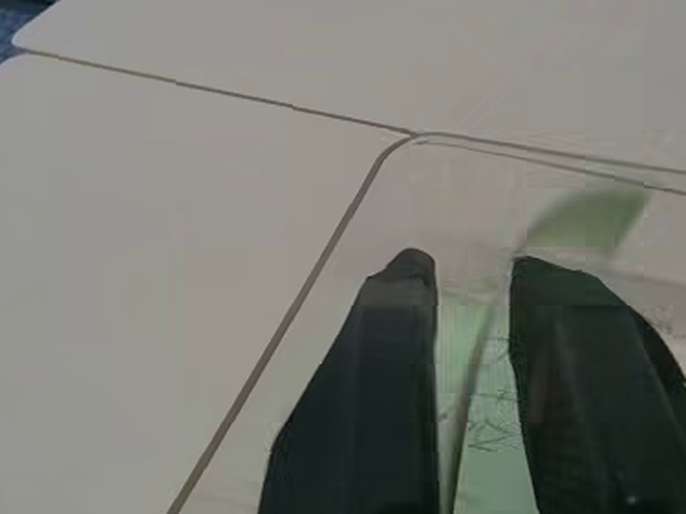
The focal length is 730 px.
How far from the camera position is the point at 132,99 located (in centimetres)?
34.9

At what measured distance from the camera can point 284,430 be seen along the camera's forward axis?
2.75 inches

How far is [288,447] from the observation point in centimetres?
6.8

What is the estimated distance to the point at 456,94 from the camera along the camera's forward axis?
0.31m

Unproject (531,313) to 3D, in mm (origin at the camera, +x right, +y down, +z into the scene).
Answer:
(20, 6, 76)

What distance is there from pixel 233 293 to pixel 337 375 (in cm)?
17.8

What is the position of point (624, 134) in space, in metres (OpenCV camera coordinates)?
(0.112, -0.049, 0.275)

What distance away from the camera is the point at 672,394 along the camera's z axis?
2.65 inches

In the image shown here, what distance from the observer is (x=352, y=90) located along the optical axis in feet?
1.05

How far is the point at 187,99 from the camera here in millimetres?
340

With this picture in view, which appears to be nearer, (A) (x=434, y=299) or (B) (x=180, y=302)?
(A) (x=434, y=299)

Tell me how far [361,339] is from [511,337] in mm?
21

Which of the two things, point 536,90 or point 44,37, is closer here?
point 536,90

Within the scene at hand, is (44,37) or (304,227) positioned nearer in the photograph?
(304,227)

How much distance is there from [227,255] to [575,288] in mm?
193

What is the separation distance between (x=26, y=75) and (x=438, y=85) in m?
0.21

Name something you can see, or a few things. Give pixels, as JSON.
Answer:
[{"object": "green note", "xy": [586, 213]}]

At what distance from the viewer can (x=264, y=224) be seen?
0.27m
